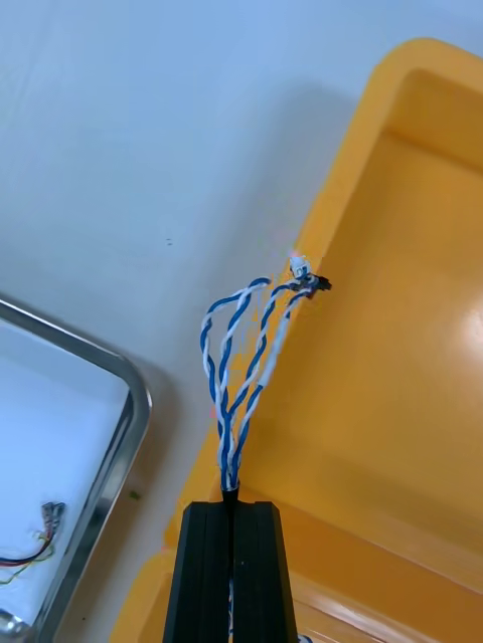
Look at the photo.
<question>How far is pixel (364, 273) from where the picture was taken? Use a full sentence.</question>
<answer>Pixel (364, 273) appears at a camera distance of 0.273 meters.</answer>
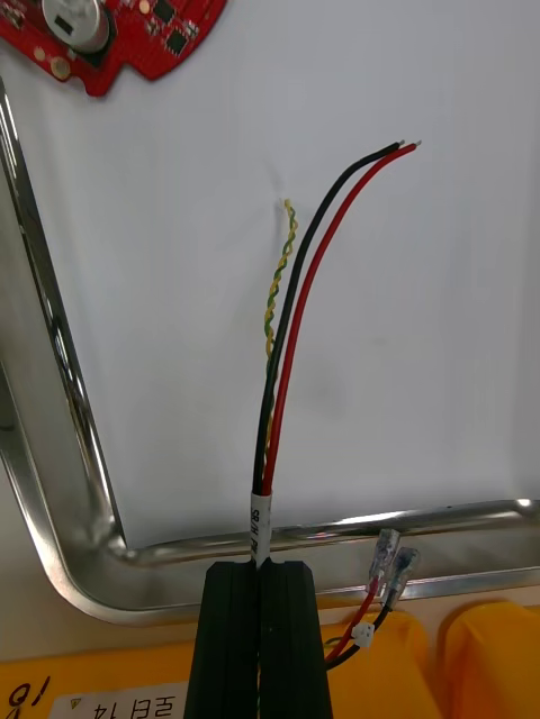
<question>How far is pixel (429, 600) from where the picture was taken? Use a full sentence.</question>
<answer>Pixel (429, 600) appears at a camera distance of 0.238 meters.</answer>
